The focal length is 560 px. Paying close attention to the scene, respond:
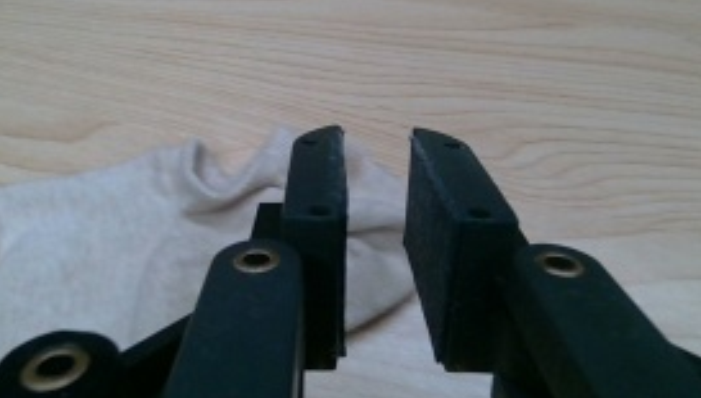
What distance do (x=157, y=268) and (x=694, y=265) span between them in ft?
0.52

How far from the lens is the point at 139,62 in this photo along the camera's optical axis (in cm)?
22.6

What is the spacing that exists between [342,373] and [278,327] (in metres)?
0.09

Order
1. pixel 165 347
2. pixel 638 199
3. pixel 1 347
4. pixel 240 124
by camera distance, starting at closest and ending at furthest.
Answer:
pixel 165 347 < pixel 1 347 < pixel 638 199 < pixel 240 124

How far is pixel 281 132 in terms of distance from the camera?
0.20 m

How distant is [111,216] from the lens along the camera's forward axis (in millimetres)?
181

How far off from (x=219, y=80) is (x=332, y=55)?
47mm

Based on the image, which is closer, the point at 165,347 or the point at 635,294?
the point at 165,347

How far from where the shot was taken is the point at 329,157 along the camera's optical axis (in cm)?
9.1

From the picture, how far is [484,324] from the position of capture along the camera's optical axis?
0.257ft

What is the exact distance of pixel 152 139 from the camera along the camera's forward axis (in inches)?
7.91

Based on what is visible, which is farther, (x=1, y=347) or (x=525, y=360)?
(x=1, y=347)

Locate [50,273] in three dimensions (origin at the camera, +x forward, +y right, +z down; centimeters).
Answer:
(17.0, -9.3, 2.3)

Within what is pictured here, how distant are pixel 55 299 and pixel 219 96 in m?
0.09

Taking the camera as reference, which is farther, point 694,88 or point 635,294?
point 694,88

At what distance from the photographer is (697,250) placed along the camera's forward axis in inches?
6.63

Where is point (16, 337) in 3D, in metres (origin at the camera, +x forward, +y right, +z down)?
(0.158, -0.095, 0.039)

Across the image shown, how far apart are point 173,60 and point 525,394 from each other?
20.1 cm

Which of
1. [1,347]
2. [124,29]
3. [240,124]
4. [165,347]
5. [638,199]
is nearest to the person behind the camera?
[165,347]

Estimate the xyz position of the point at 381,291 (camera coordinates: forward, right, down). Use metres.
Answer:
(0.162, 0.009, 0.026)

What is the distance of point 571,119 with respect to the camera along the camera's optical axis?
0.655ft

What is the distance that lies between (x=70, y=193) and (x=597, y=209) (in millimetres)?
173

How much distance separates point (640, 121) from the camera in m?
0.20
